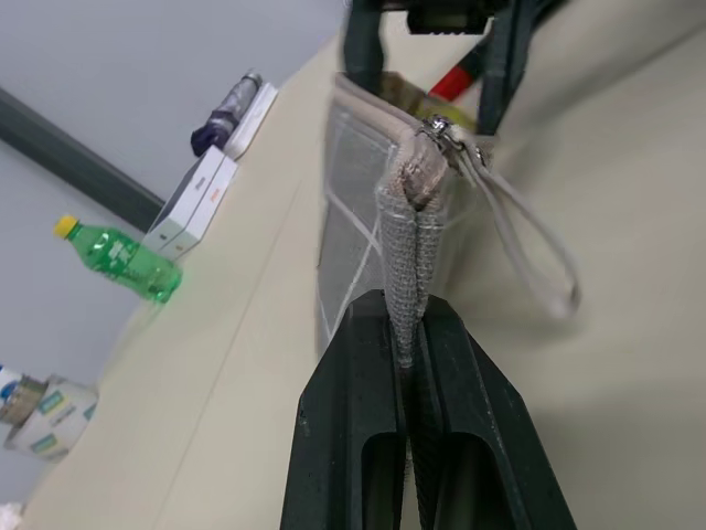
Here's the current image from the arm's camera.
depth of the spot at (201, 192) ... 62.8 cm
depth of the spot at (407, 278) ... 7.2 cm
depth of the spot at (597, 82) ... 20.6 cm
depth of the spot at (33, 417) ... 48.0 cm
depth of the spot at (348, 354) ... 6.9 cm
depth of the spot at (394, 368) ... 6.7 cm
